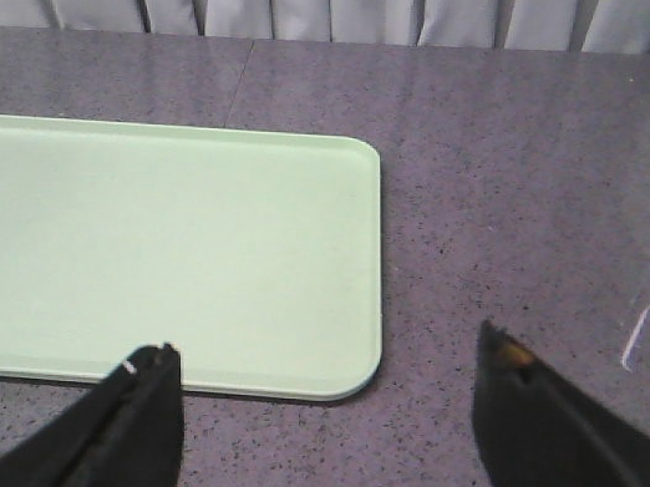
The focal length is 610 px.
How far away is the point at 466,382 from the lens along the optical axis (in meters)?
0.36

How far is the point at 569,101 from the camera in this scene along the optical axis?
61.9cm

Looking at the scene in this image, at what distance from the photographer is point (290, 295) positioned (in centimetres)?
40.2

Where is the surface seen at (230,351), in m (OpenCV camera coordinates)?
(-0.056, 0.064, 0.367)

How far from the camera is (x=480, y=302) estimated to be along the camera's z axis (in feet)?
1.33

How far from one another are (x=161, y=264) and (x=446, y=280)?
19.5 cm

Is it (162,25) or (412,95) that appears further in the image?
(162,25)

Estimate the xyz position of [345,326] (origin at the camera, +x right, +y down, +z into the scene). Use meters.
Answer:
(0.013, 0.052, 0.383)

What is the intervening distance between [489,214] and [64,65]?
1.558 ft

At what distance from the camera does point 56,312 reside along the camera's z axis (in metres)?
0.38

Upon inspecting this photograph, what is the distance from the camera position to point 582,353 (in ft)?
1.24

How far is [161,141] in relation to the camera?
534mm

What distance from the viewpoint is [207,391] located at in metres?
0.35

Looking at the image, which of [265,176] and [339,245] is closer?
[339,245]

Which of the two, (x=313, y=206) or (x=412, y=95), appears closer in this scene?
(x=313, y=206)

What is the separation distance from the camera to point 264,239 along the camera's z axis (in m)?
0.44

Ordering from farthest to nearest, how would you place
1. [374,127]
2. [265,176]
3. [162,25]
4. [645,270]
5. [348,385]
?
[162,25] > [374,127] > [265,176] > [645,270] > [348,385]

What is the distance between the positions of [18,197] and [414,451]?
0.35 metres

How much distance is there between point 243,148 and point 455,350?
0.855 ft

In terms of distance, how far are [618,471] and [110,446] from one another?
63 millimetres

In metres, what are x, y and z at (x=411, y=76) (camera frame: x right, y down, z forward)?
(0.093, -0.179, 0.655)

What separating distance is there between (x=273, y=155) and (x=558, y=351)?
0.901 ft

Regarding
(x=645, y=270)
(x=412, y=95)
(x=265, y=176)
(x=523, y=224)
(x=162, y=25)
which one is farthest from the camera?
(x=162, y=25)
